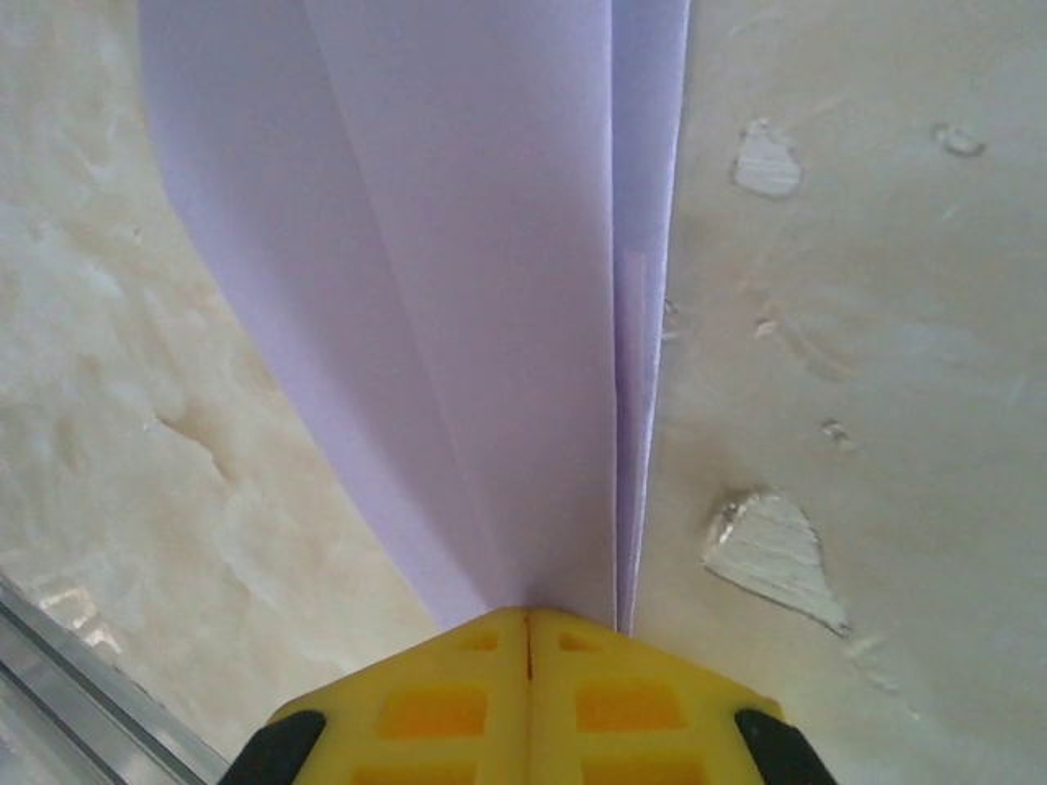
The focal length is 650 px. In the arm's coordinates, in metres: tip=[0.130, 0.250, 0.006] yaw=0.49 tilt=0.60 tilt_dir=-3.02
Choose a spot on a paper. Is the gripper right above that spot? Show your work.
Paper: pixel (390, 172)
Spot straight below the gripper: (534, 636)
Error right in the picture: about -0.023 m
Error up in the picture: about 0.067 m
Picture right, in the arm's axes = (cos(yaw), sin(yaw)) = (cos(0.49), sin(0.49)) = (0.882, 0.471)
Picture up, in the arm's axes = (-sin(yaw), cos(yaw)) = (-0.471, 0.882)
Move = error right * picture right + error up * picture up = -0.023 * (0.882, 0.471) + 0.067 * (-0.471, 0.882) = (-0.052, 0.048) m
New position = tip + move = (0.130, 0.250) + (-0.052, 0.048) = (0.078, 0.298) m
Distance to move = sqrt((-0.052)^2 + 0.048^2) = 0.071 m
Lined up (within 0.02 m)? 0.071 >= 0.02, so no
